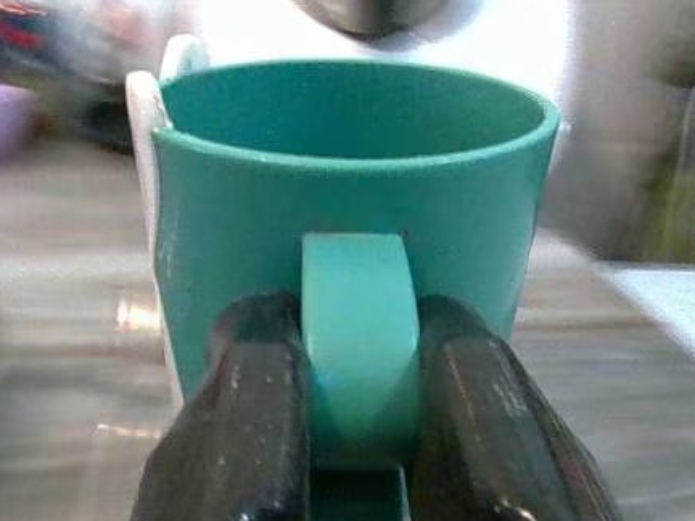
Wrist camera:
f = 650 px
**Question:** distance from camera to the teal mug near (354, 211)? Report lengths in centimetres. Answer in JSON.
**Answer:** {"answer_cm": 9.4}

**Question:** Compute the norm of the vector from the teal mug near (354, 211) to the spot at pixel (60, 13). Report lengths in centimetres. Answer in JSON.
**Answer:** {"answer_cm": 71.4}

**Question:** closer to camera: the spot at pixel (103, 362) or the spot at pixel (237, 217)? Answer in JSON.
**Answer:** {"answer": "spot at pixel (237, 217)"}

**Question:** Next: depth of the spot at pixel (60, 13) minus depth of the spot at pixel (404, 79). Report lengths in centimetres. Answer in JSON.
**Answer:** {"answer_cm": 51.8}

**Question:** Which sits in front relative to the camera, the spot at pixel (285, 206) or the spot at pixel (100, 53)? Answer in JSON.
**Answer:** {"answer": "spot at pixel (285, 206)"}

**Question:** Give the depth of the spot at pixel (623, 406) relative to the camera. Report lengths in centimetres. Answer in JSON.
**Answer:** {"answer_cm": 27.4}

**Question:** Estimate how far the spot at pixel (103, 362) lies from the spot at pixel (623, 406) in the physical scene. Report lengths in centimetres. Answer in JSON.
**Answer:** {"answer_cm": 22.0}

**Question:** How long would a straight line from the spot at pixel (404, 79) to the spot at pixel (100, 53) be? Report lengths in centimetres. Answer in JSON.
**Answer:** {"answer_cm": 59.7}

